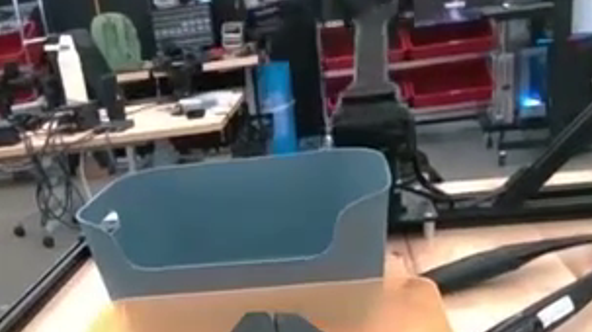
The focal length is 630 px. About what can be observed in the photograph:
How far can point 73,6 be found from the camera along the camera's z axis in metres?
4.319

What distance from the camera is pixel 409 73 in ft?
13.747

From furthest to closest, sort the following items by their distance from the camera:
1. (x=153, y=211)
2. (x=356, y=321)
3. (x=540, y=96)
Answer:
(x=540, y=96) → (x=153, y=211) → (x=356, y=321)

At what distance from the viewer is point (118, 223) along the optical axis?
62.2 centimetres

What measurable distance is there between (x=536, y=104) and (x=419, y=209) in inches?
133.84

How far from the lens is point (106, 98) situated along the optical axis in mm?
2588

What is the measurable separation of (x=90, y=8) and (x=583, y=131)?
13.459ft

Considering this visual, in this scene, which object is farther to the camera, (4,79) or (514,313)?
(4,79)

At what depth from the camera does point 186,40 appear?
13.183 ft

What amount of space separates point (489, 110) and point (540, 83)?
30.5 centimetres

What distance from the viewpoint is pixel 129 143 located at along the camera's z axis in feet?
7.019

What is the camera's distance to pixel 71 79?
2.801 meters

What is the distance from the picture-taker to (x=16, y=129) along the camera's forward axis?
7.389 ft

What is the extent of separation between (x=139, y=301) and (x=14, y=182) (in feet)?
14.436

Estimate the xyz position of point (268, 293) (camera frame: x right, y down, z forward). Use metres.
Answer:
(-0.022, 0.100, 0.487)

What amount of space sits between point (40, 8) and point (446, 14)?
267.1 centimetres

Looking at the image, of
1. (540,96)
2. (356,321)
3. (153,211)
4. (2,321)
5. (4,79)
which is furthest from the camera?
(540,96)

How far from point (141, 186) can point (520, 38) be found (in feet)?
11.920

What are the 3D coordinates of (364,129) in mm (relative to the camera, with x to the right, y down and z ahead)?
(71, -37, 709)

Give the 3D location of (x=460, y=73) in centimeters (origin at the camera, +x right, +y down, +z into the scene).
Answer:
(100.1, -56.5, 418.6)

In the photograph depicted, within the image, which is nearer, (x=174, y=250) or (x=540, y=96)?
(x=174, y=250)

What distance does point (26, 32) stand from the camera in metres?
4.211

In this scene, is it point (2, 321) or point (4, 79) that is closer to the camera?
point (2, 321)
